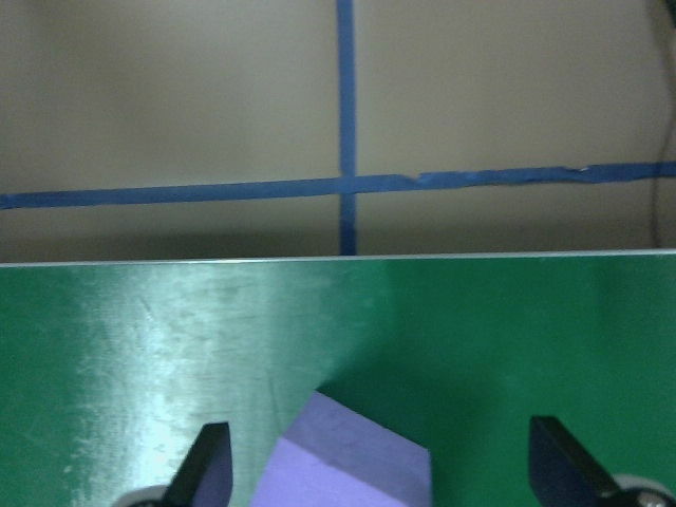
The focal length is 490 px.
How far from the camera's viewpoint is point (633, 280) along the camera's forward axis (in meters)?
0.20

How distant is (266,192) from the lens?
296 mm

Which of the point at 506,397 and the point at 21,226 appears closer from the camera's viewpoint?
the point at 506,397

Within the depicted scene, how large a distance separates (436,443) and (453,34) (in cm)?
21.8

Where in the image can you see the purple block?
(354, 459)

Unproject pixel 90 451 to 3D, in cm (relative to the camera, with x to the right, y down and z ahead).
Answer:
(-12.7, 10.0, 24.5)

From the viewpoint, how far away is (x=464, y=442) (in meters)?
0.22

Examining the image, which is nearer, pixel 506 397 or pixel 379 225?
pixel 506 397

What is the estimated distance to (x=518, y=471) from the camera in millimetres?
216

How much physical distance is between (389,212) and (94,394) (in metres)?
0.18

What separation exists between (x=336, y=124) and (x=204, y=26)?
0.10 meters

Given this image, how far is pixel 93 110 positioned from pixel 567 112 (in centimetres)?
28.6

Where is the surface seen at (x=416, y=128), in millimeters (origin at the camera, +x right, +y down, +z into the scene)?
(43, -72, 282)

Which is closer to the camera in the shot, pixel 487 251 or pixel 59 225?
pixel 487 251

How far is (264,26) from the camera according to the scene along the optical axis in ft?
0.95

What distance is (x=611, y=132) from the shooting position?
26.7 centimetres

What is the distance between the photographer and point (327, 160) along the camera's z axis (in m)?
0.29

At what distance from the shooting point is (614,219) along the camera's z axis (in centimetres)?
26.9
